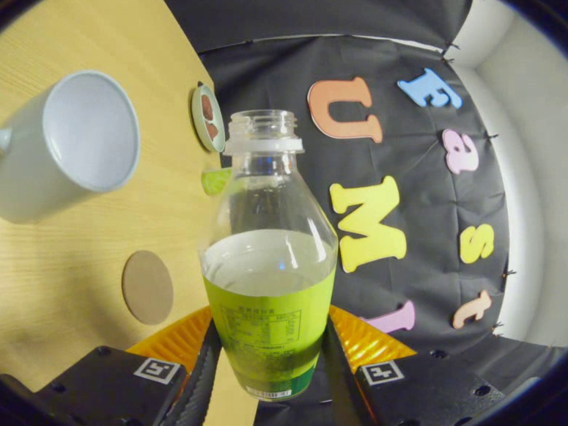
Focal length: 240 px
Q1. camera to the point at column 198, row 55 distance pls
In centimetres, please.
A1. Around 71.4 cm

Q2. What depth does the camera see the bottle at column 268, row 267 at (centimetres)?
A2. Around 8.6 cm

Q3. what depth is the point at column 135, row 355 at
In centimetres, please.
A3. Around 6.2 cm

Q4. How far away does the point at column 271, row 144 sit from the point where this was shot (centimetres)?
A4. Around 9.2 cm

